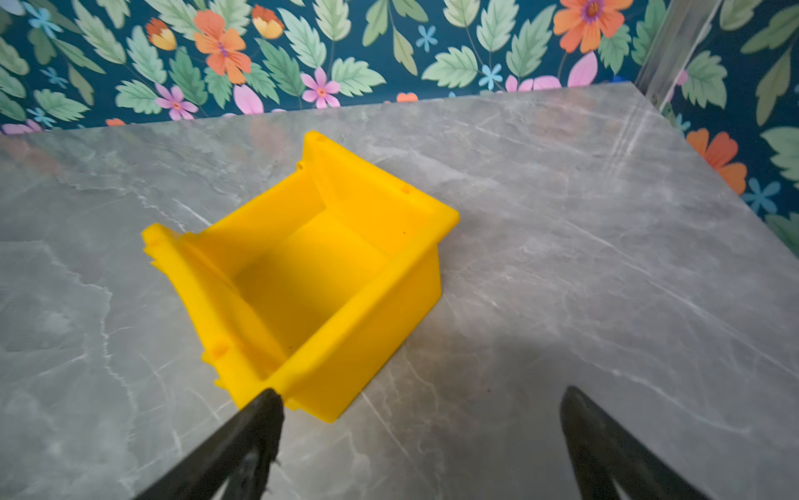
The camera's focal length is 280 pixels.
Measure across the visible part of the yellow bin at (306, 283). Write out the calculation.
True size ≈ 12.3 cm
Edges: (204, 346), (443, 204)
Size in pixels = √((443 − 204)² + (346 − 204)²) = 278 px
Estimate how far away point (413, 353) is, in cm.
18.2
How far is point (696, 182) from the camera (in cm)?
25.0
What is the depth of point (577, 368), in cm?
16.7
